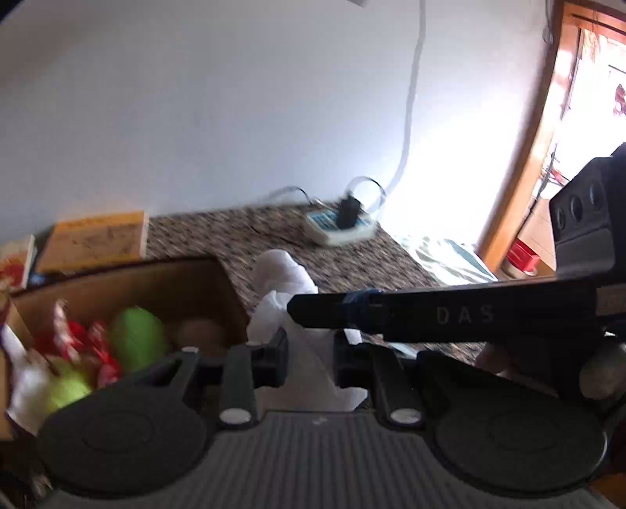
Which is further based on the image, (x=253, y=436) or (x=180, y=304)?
(x=180, y=304)

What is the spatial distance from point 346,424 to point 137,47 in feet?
2.260

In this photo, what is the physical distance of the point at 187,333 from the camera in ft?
1.049

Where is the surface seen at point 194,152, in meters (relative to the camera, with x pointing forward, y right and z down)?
(0.588, -0.292, -0.244)

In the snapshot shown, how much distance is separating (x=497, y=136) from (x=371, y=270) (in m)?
0.976

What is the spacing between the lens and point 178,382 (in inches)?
2.76

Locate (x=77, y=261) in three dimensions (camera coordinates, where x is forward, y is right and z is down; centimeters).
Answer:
(41.8, -47.6, 0.3)

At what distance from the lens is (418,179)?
3.171 feet

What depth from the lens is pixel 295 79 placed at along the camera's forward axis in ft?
1.936

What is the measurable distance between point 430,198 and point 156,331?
1027 millimetres

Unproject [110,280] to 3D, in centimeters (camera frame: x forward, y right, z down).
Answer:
(30.2, -27.3, 2.7)

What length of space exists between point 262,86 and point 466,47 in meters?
0.723

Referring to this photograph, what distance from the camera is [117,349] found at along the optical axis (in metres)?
0.261

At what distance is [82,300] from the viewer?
281mm

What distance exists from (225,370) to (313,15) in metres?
0.732

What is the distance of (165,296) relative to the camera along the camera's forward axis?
355 millimetres

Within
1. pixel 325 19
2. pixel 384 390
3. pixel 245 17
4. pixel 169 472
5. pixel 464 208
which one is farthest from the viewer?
pixel 464 208

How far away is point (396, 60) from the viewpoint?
654 millimetres

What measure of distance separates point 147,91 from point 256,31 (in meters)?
0.268

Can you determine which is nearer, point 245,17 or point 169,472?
point 169,472

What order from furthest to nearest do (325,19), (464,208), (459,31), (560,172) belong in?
(560,172), (464,208), (459,31), (325,19)

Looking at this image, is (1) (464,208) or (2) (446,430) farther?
(1) (464,208)

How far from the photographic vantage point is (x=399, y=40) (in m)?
0.617
